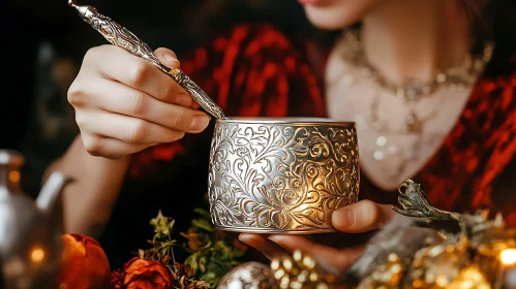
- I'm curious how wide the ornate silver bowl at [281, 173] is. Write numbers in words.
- ten centimetres
